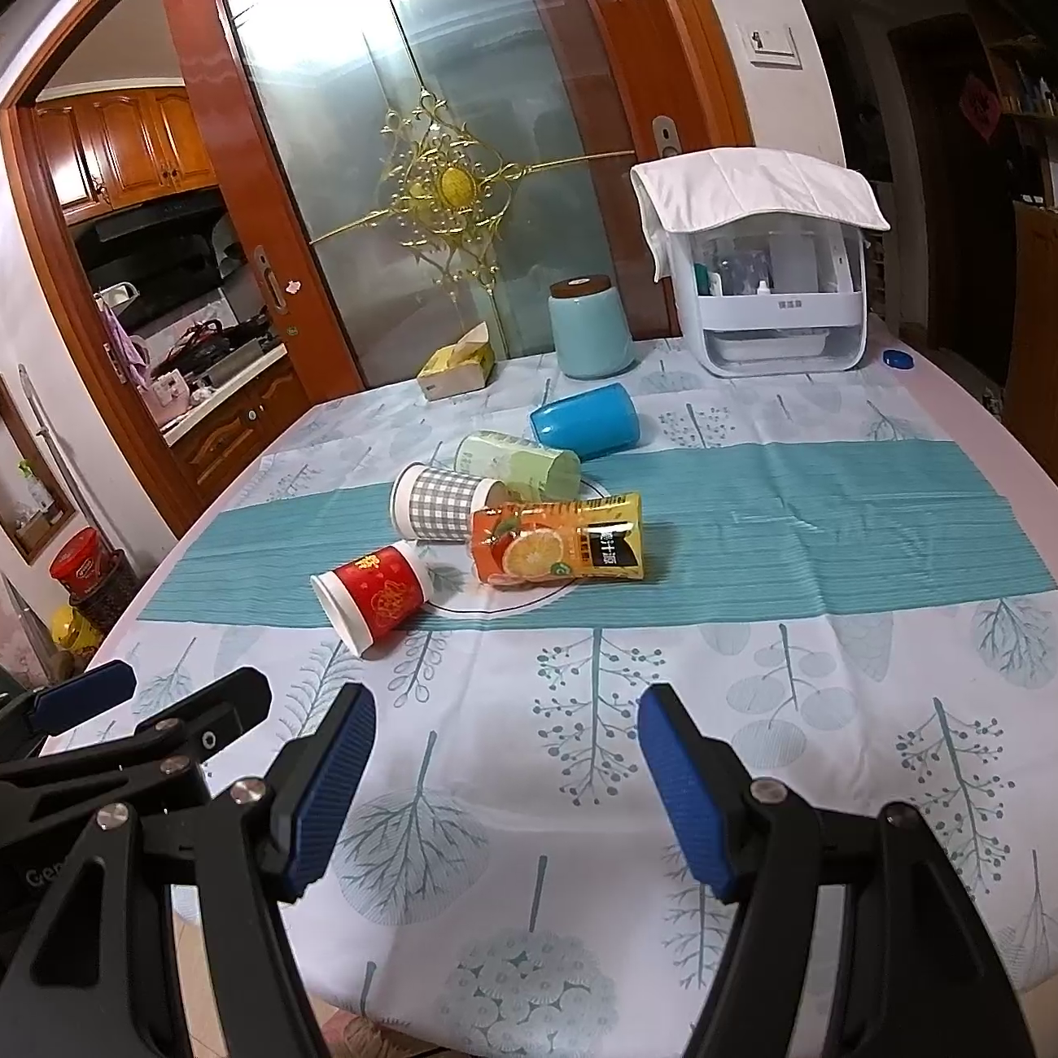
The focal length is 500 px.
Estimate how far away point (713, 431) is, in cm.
49.0
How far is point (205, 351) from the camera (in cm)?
153.1
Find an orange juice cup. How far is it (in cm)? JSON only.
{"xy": [557, 546], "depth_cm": 34.5}
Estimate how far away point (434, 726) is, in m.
0.312
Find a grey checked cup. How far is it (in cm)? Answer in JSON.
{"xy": [443, 505], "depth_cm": 41.3}
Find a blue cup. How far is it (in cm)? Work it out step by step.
Pixel: (584, 421)
Edge pixels: (575, 394), (595, 458)
Apparent span = sqrt((595 - 575)**2 + (458 - 394)**2) = 67 px
Actual span ~ 7.0 cm
Distance = focal length * actual span / apparent span = 500 * 7.0 / 67 = 52.2 cm
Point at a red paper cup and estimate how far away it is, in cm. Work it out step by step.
Pixel: (374, 598)
Edge pixels: (360, 558), (396, 630)
Apparent span = sqrt((396 - 360)**2 + (630 - 558)**2) = 80 px
Actual span ~ 6.1 cm
Distance = focal length * actual span / apparent span = 500 * 6.1 / 80 = 38.1 cm
